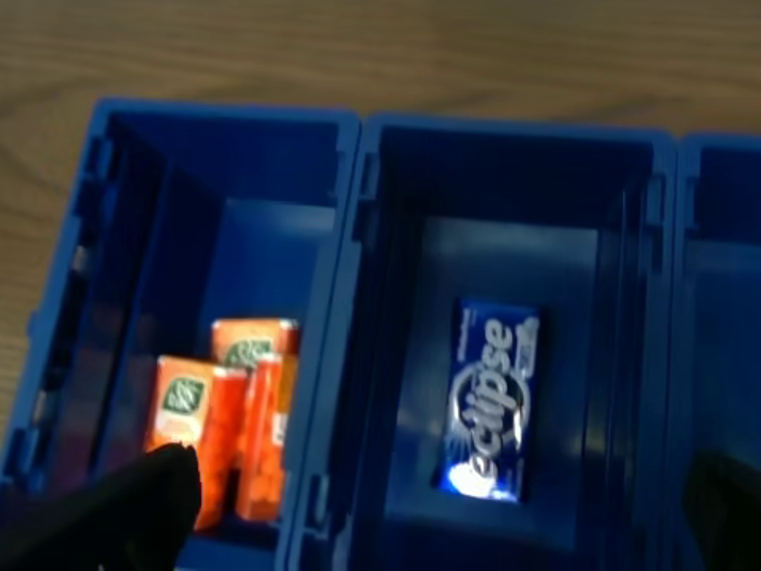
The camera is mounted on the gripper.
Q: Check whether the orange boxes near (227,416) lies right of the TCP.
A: No
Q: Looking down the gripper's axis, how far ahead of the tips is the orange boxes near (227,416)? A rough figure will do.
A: I'd say 8 centimetres.
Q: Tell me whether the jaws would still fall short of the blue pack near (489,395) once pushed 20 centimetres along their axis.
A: No
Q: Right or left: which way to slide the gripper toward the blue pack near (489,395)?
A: Should be right.
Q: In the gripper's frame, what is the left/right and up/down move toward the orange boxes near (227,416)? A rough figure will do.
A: It's 9 centimetres left and 7 centimetres down.
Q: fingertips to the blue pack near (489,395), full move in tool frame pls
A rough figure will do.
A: Go 1 centimetre right, 6 centimetres down and 9 centimetres forward.
